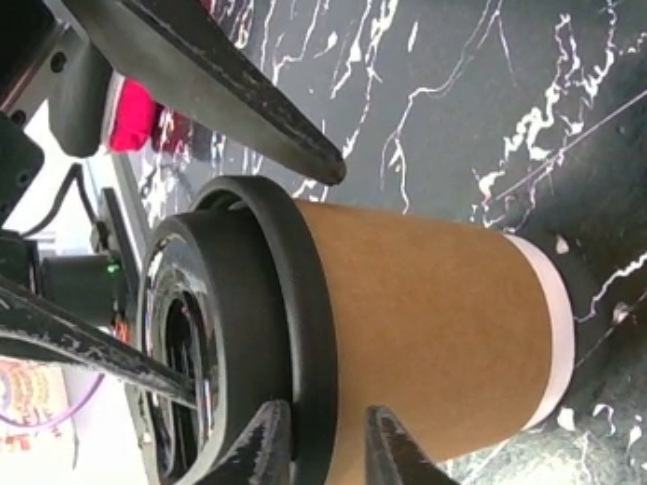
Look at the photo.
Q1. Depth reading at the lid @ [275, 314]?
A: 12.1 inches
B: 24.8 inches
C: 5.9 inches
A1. C

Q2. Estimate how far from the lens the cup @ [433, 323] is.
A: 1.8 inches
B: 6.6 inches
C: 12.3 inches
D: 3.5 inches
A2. B

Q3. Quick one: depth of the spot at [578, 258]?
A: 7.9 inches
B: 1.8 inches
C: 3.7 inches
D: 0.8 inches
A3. A

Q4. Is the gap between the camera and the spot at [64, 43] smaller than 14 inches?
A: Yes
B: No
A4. A

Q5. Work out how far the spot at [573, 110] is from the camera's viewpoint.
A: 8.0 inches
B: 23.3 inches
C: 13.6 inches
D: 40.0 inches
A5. A

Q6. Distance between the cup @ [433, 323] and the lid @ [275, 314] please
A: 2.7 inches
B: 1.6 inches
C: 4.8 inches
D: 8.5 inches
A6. B

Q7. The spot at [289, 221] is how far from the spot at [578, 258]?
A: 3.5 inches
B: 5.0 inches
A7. A

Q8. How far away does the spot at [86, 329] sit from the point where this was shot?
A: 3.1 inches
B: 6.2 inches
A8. B

